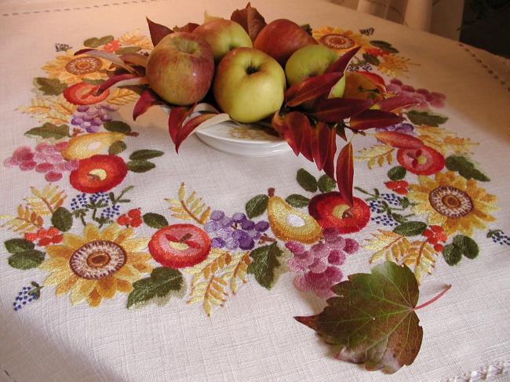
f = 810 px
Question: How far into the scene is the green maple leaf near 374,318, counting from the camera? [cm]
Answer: About 69.4 centimetres.

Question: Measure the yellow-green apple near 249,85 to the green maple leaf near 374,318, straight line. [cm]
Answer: About 26.5 centimetres.

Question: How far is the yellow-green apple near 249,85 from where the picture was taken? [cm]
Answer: About 80.4 centimetres.

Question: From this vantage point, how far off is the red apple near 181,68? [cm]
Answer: About 80.4 centimetres.

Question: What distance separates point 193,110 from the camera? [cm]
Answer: About 80.6 centimetres.

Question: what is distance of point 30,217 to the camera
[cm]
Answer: About 76.9 centimetres.

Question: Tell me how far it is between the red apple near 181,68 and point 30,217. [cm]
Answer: About 20.7 centimetres.

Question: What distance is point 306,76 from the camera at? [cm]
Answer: About 84.2 centimetres.

